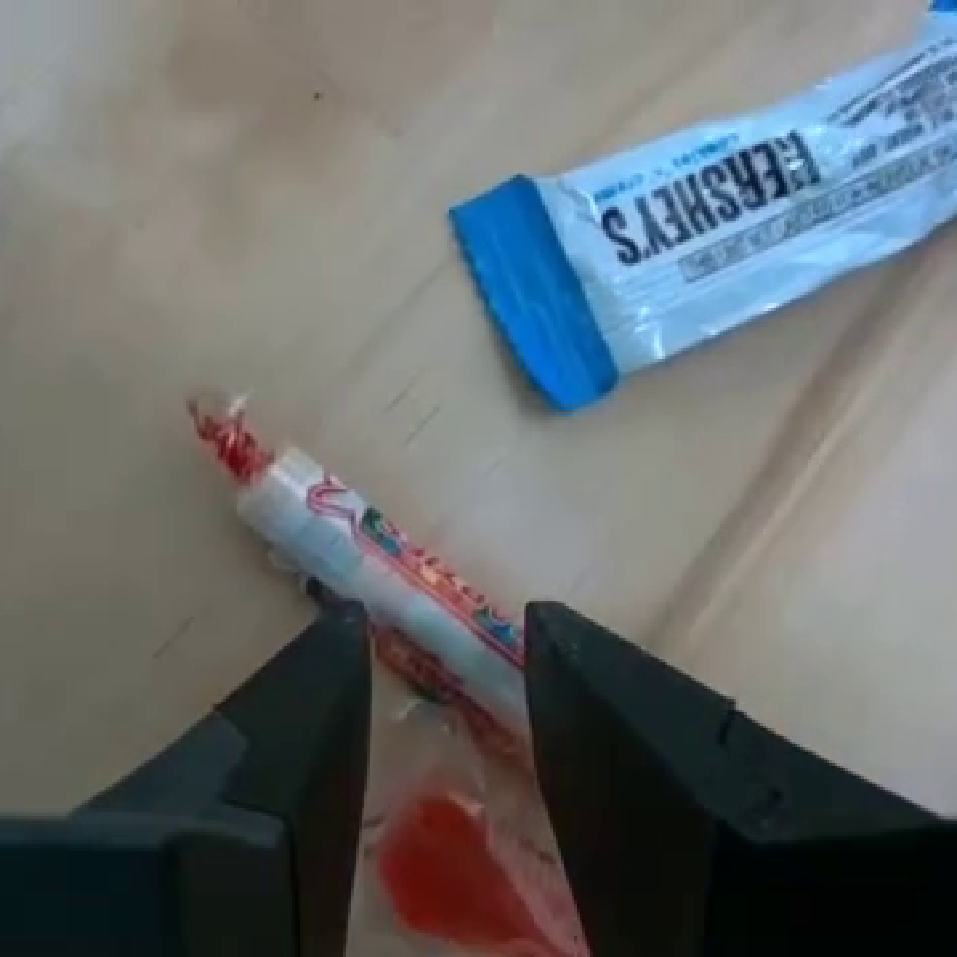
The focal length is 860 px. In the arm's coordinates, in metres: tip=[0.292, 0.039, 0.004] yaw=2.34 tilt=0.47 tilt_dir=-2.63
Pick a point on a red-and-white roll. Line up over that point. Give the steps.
Red-and-white roll: at (365, 543)
Going straight down, the gripper lands at: (443, 634)
Gap right in the picture ≈ -0.010 m
Gap up in the picture ≈ 0.013 m
Picture right, in the arm's axes = (cos(yaw), sin(yaw)) = (cos(2.34), sin(2.34)) = (-0.696, 0.718)
Picture up, in the arm's axes = (-sin(yaw), cos(yaw)) = (-0.718, -0.696)
Move = gap right * picture right + gap up * picture up = -0.010 * (-0.696, 0.718) + 0.013 * (-0.718, -0.696) = (-0.002, -0.016) m
New position = tip + move = (0.292, 0.039) + (-0.002, -0.016) = (0.290, 0.023) m
Distance to move = sqrt((-0.002)^2 + (-0.016)^2) = 0.016 m
Already lined up (within 0.02 m)? 0.016 < 0.02, so yes
